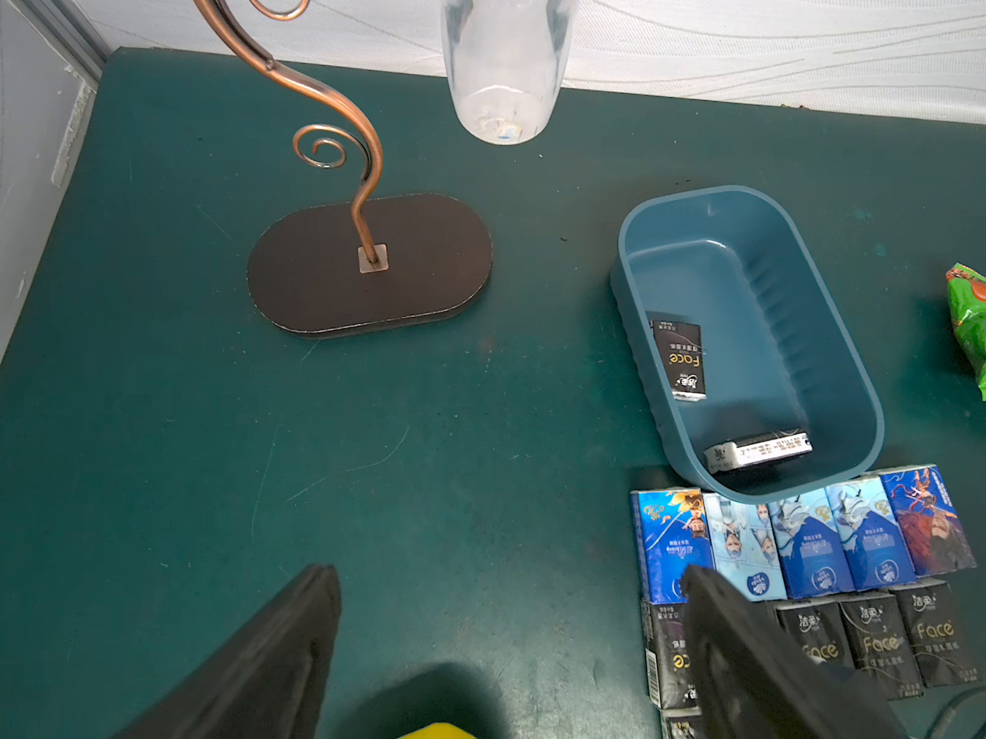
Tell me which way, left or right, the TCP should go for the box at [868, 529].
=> right
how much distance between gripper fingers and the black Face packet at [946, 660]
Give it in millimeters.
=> roughly 421 millimeters
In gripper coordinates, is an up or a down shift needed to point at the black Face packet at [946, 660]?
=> down
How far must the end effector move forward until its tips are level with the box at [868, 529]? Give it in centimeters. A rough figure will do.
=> roughly 17 centimeters
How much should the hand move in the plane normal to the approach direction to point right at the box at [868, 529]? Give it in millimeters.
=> 280 millimeters to the right, 170 millimeters down
